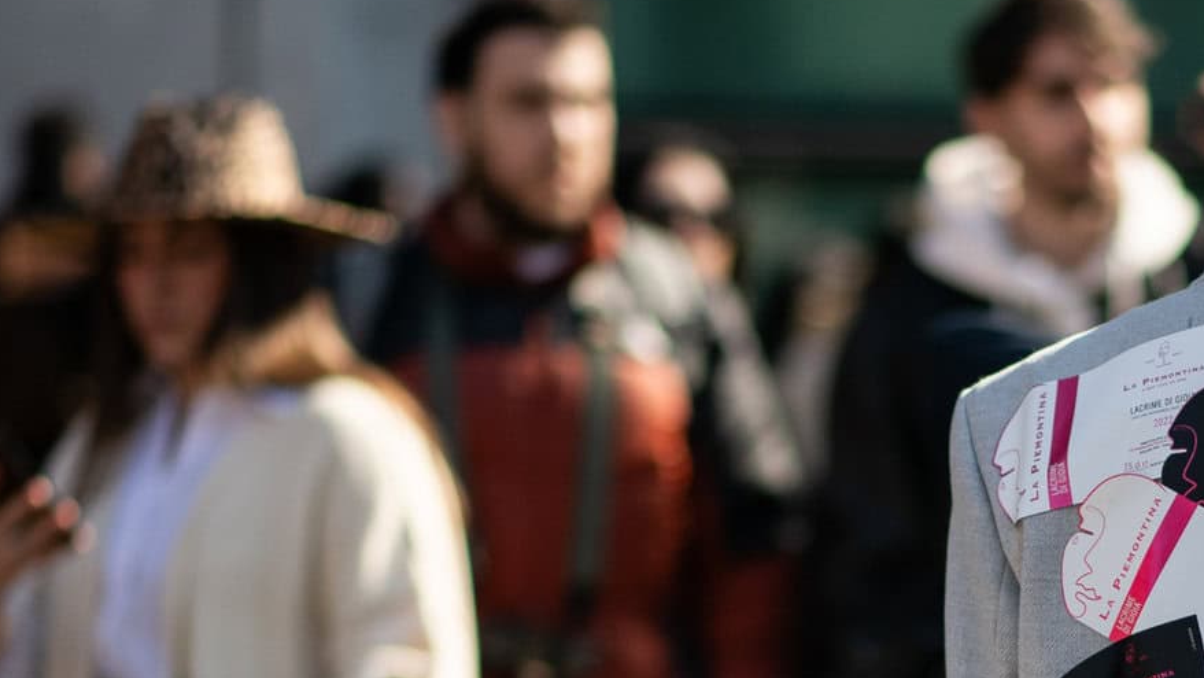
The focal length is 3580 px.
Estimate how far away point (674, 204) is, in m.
8.016
